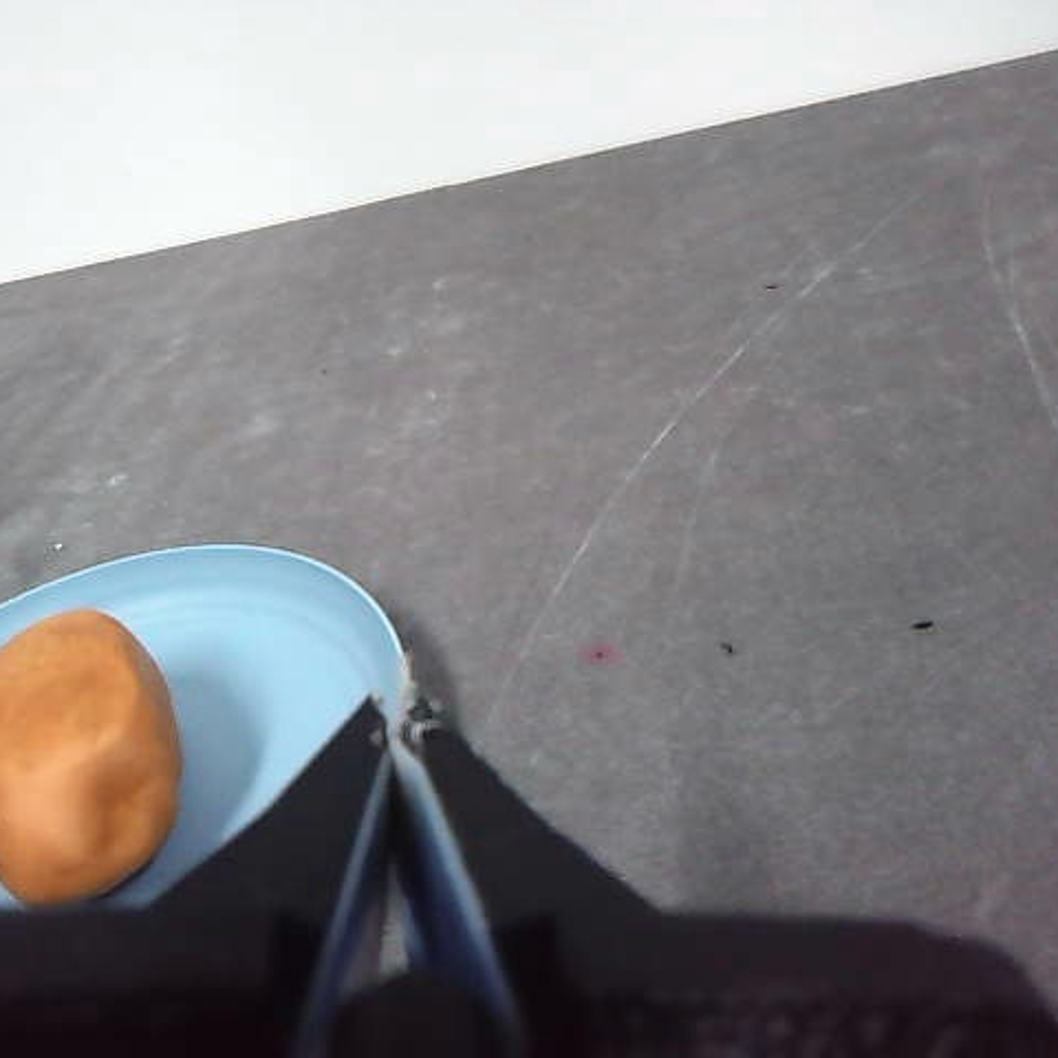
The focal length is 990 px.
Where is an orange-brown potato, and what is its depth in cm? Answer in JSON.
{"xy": [73, 761], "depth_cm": 23.9}
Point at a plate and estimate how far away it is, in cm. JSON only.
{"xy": [270, 644], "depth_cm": 33.6}
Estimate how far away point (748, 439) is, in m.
0.374
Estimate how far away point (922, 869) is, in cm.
22.2
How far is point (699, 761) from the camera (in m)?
0.261
